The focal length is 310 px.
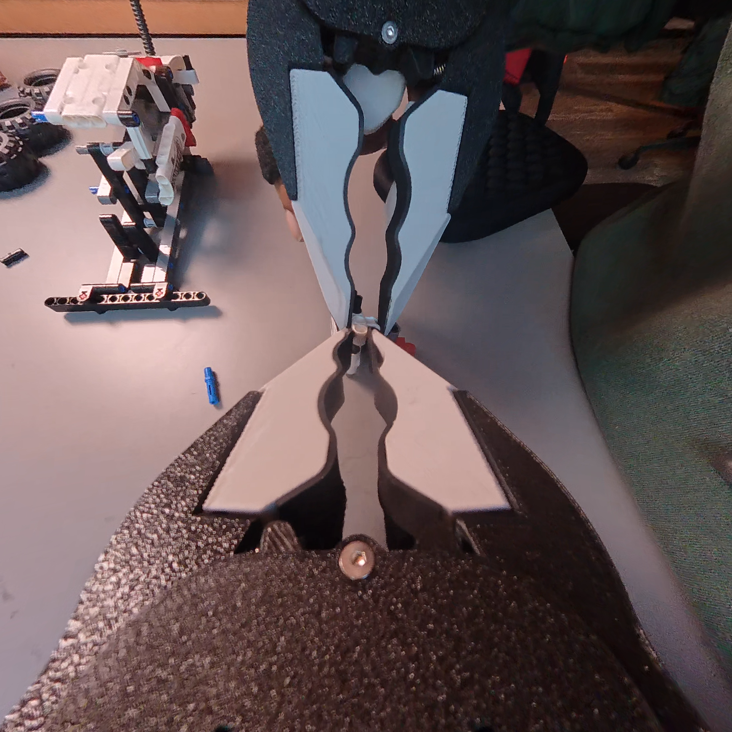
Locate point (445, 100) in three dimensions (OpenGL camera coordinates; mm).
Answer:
(30, 101, -117)

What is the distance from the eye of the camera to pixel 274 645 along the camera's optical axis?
1.69 inches

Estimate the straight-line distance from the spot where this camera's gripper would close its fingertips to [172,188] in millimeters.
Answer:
174

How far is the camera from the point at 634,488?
155mm

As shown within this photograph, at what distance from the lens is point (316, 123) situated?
113 millimetres

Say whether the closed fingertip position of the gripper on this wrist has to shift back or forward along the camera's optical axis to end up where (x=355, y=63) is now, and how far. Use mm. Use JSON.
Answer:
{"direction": "back", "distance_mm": 33}

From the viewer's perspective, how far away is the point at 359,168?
0.288 metres

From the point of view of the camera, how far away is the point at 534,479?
71 millimetres

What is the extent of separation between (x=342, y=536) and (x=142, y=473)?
0.370ft

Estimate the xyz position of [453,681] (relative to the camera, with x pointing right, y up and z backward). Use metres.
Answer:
(0.011, -0.041, -0.040)

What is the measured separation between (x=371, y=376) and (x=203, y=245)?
0.174 m

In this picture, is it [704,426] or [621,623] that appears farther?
[704,426]

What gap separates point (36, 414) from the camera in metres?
0.179

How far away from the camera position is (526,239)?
0.249 m

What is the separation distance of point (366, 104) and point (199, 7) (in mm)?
473

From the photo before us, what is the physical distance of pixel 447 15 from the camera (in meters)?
0.104

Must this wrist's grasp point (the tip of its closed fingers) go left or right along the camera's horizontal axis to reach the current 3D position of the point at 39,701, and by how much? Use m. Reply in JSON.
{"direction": "left", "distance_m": 0.041}

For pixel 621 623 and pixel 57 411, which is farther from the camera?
pixel 57 411

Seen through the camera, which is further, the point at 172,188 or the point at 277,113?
the point at 172,188

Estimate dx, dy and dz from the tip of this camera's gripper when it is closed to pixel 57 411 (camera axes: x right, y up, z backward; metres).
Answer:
(-0.181, -0.041, -0.028)

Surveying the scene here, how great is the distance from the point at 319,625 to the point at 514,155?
0.338 m

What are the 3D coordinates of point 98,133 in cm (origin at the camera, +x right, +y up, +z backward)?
(-26.8, 23.4, -30.8)

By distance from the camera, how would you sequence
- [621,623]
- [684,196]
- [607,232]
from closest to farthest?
[621,623] < [684,196] < [607,232]

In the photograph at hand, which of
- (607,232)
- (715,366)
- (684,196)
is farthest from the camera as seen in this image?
(607,232)

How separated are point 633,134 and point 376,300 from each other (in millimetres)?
2203

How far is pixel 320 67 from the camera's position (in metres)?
0.108
